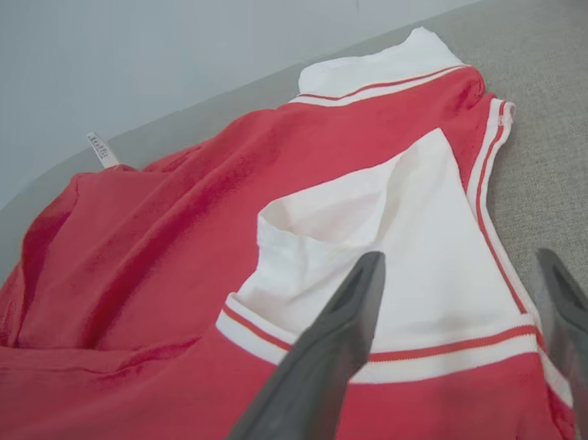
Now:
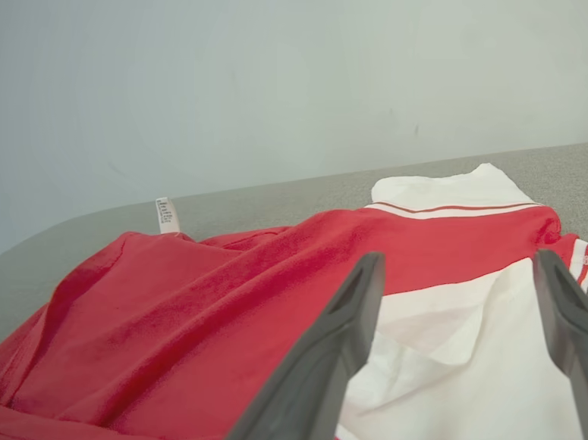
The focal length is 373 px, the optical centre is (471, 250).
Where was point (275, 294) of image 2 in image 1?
[210, 207]
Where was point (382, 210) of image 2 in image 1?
[304, 102]
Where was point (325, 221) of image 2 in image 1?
[246, 125]
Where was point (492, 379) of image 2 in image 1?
[398, 255]
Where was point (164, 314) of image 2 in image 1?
[118, 244]
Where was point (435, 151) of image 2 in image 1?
[383, 25]
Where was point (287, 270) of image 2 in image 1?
[215, 182]
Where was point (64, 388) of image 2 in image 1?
[53, 322]
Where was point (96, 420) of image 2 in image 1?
[81, 344]
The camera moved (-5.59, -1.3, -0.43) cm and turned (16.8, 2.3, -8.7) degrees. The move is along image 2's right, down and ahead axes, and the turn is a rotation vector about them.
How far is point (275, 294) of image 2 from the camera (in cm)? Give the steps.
In image 1: (210, 207)
Lens distortion: small
With the camera's turn undone = (210, 207) rotated by (-16.8, -2.3, 8.7) degrees = (190, 276)
Parallax in x = 190 - 275 = -85 px
Pixels from centre = 190 - 471 = -281 px
Depth = (focal length * move right - pixels from centre * move ahead) / parallax = (373 * (-5.59) - (-281) * (-0.43)) / (-85) = (-2085.07 - 120.83) / (-85) = -2205.9 / (-85) = 26.0 cm
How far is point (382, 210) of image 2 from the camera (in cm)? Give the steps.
In image 1: (304, 102)
Lens distortion: small
With the camera's turn undone = (304, 102) rotated by (-16.8, -2.3, 8.7) degrees = (314, 194)
Parallax in x = 314 - 382 = -68 px
Pixels from centre = 314 - 471 = -157 px
Depth = (focal length * move right - pixels from centre * move ahead) / parallax = (373 * (-5.59) - (-157) * (-0.43)) / (-68) = (-2085.07 - 67.51) / (-68) = -2152.58 / (-68) = 31.7 cm
